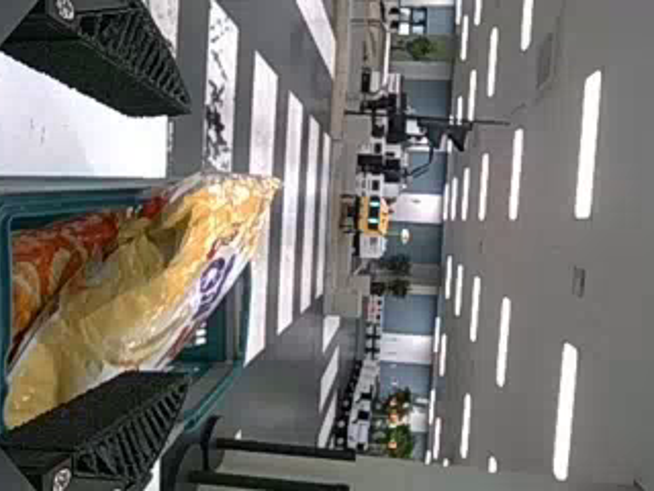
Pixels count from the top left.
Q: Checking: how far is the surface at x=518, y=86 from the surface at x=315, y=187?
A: 3.43 m
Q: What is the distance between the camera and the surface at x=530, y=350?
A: 5.00 m
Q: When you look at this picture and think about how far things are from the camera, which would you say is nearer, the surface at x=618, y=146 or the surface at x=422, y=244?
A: the surface at x=618, y=146
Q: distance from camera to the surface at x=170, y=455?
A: 2.26 m
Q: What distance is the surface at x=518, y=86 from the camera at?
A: 6.26 m
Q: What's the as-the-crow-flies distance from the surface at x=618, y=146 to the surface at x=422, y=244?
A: 10.39 m
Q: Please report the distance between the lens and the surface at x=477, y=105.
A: 8.99 m
